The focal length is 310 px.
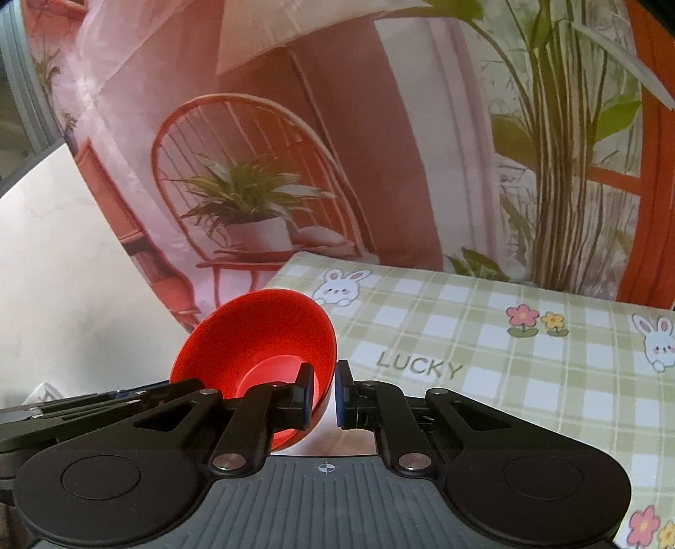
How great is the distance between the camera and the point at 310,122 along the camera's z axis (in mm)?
369

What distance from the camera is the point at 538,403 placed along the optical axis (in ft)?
0.788

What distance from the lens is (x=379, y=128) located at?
0.342 m

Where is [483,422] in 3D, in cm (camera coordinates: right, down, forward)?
(4.3, 3.4, 7.2)

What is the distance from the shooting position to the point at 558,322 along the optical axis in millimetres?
297

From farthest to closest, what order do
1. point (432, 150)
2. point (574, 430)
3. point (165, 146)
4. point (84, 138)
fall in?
point (84, 138) → point (165, 146) → point (432, 150) → point (574, 430)

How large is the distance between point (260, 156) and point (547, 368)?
1.562ft

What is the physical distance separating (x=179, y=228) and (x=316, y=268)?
1.174 feet

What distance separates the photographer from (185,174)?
1.731ft

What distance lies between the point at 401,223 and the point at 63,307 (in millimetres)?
1134

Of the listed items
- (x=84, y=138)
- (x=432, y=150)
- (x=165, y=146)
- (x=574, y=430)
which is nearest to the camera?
(x=574, y=430)

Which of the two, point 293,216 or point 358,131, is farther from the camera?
point 293,216

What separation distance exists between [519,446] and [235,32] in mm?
462

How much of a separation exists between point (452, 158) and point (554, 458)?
1.186 ft

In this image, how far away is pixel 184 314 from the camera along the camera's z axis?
0.916 meters

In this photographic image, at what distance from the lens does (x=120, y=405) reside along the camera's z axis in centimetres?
11.2

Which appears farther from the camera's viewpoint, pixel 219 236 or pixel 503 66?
pixel 219 236

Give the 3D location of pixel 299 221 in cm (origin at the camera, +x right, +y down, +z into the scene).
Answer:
(-4.2, -12.8, 53.9)

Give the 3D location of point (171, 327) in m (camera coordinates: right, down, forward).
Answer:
(-0.587, 0.123, 1.113)

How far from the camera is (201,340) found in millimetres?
193

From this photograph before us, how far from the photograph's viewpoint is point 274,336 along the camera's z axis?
0.205m

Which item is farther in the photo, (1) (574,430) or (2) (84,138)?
(2) (84,138)

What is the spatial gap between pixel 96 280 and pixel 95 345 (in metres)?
0.262
